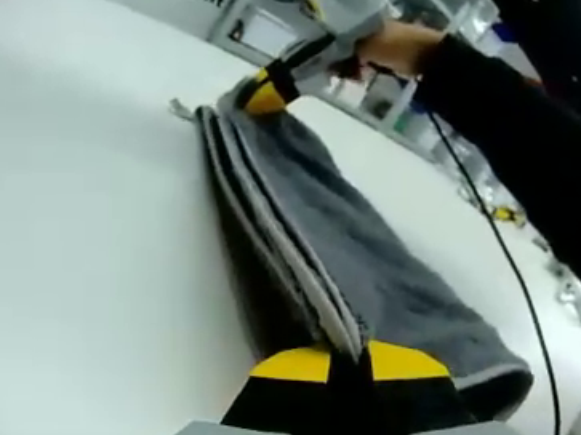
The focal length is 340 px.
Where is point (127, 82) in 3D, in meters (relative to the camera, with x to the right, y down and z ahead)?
(-0.193, -0.148, 0.337)

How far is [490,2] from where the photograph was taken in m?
2.158

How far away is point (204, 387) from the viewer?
0.121 m

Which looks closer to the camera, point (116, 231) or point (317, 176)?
point (116, 231)

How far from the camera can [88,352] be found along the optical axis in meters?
0.104

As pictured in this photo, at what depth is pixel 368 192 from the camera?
1.557 ft

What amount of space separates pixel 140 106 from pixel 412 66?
0.925 ft

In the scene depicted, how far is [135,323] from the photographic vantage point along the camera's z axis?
5.03 inches

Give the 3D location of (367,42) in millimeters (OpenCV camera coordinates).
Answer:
(72, -174, 300)

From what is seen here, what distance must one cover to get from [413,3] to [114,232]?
311.1cm

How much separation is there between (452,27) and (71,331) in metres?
2.911

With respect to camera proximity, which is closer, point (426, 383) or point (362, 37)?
point (426, 383)

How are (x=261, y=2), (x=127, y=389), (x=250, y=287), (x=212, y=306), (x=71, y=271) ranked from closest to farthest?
(x=127, y=389)
(x=71, y=271)
(x=212, y=306)
(x=250, y=287)
(x=261, y=2)

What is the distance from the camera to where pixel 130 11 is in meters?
0.776

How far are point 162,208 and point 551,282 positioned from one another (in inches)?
37.51

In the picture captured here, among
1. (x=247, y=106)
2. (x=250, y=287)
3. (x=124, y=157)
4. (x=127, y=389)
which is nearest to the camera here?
(x=127, y=389)

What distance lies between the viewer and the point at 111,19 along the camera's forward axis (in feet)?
1.853

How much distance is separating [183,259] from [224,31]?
7.011 ft

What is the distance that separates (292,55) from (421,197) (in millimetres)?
452

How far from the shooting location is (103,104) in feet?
0.866

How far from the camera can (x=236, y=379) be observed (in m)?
0.132

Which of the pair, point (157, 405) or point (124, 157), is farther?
point (124, 157)

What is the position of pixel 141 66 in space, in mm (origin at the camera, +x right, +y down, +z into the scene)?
(-218, -205, 414)
